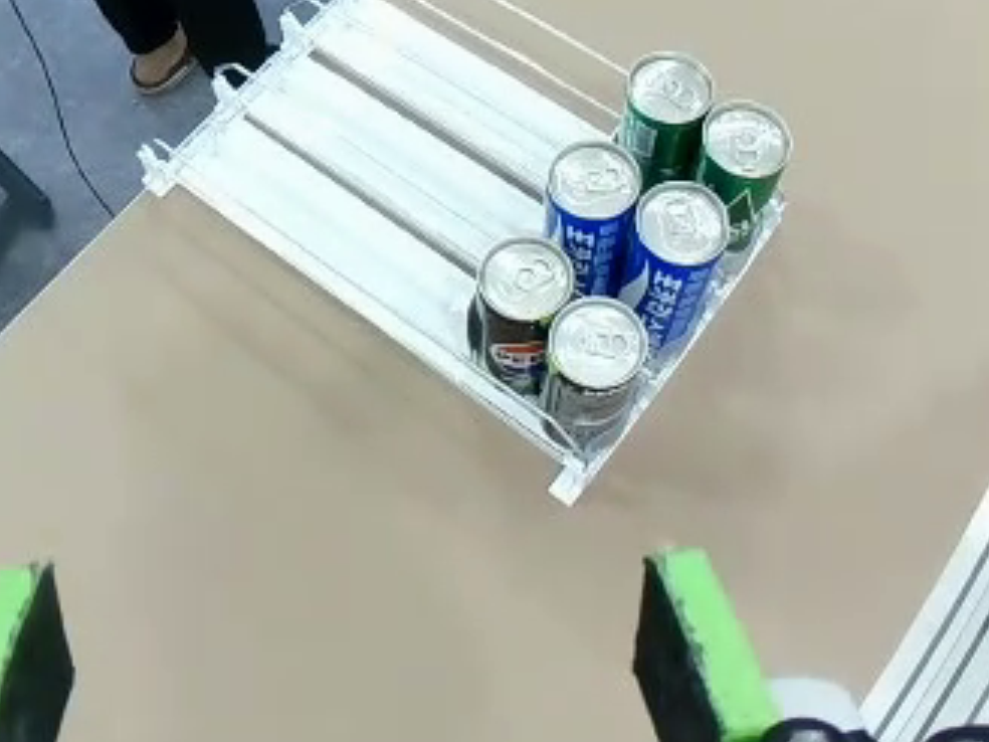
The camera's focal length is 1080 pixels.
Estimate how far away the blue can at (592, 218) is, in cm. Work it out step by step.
Actual span: about 4.6 cm
Edge pixels: (548, 212), (631, 224)
Span in pixels = sqrt((631 - 548)^2 + (224 - 212)^2) = 84 px
Depth = focal length * actual span / span in pixels = 1080 * 4.6 / 84 = 59.1 cm
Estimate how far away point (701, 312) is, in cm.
61.3
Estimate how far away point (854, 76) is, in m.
0.76
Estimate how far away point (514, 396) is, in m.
0.66
